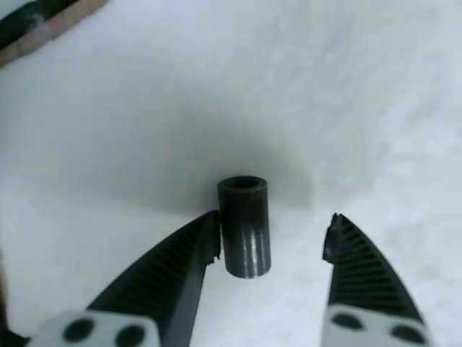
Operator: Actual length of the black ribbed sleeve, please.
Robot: approximately 1.6 inches
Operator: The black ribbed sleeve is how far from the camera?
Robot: approximately 4.8 inches
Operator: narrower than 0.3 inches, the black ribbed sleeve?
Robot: no
